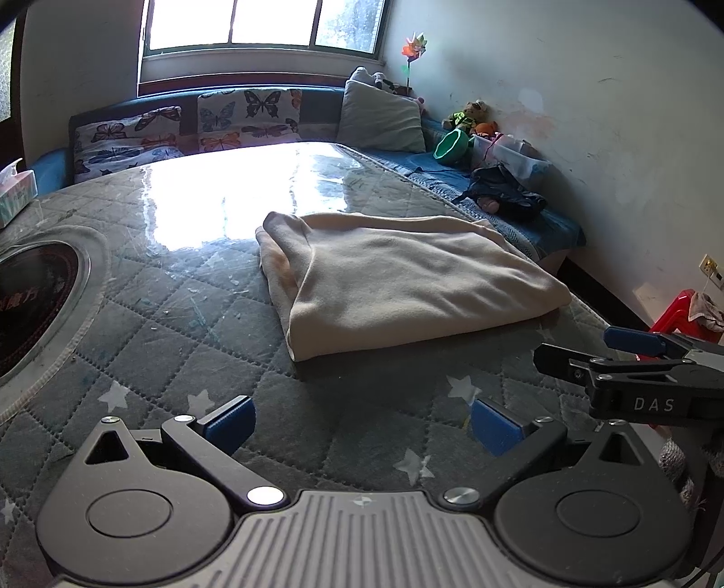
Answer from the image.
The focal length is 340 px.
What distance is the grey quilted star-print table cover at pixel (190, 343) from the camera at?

20.0cm.

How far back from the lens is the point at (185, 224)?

32.1cm.

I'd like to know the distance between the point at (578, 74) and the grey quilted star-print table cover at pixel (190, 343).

220.7cm.

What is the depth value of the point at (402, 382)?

20.7cm.

